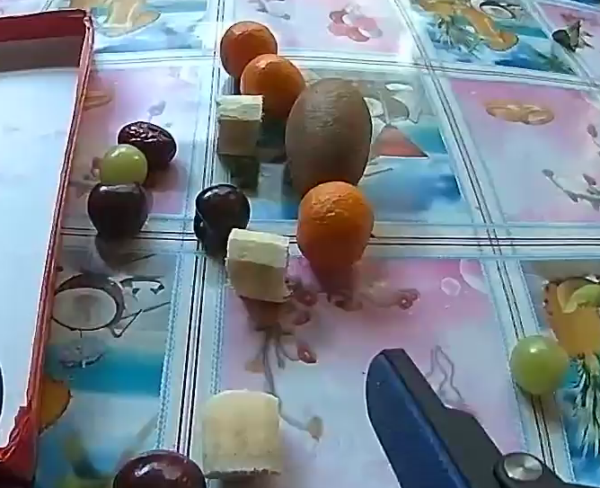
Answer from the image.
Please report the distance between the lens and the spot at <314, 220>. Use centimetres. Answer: 22.2 centimetres
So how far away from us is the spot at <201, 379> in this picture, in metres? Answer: 0.203 metres
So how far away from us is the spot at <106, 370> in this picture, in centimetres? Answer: 20.0 centimetres
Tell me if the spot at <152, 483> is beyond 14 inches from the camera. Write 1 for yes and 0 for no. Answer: 0
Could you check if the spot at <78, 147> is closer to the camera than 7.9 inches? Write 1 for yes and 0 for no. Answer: 0
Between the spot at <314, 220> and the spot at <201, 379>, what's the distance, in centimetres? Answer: 7.6 centimetres
